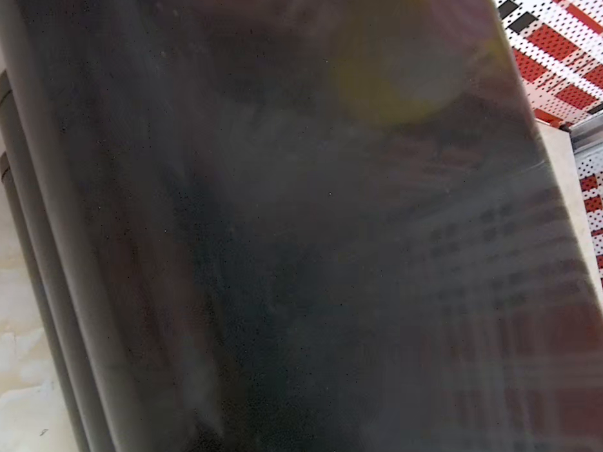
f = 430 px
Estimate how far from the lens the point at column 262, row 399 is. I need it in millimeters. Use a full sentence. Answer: Measured from the camera, the point at column 262, row 399 is 87mm away.
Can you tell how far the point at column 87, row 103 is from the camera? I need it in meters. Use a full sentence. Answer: The estimated depth of the point at column 87, row 103 from the camera is 0.101m.
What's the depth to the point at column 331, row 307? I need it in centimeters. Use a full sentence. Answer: Looking through the camera, the point at column 331, row 307 is about 11.0cm away.
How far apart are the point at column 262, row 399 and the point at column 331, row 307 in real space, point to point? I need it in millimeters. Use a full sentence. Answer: The point at column 262, row 399 and the point at column 331, row 307 sit about 31mm from each other.
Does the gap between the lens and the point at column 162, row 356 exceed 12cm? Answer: No.
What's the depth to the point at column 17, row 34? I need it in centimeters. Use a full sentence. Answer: The estimated depth of the point at column 17, row 34 from the camera is 10.8cm.
